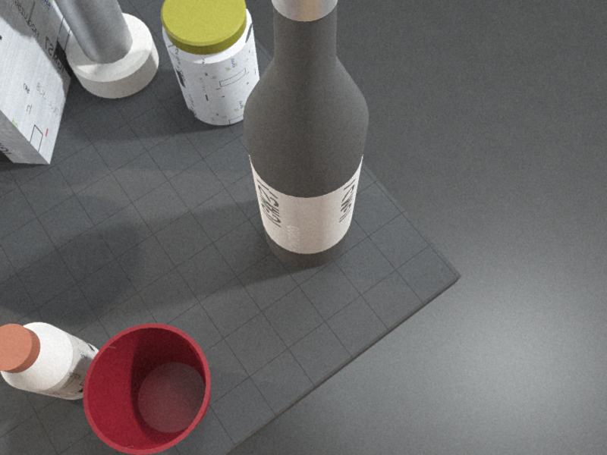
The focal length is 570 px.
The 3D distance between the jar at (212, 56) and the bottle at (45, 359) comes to 261 mm.
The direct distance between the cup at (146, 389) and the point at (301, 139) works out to 266 mm.
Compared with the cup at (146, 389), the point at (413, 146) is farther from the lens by 1030 mm.
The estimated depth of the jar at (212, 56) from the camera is 461 mm.
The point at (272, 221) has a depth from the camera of 428 mm.
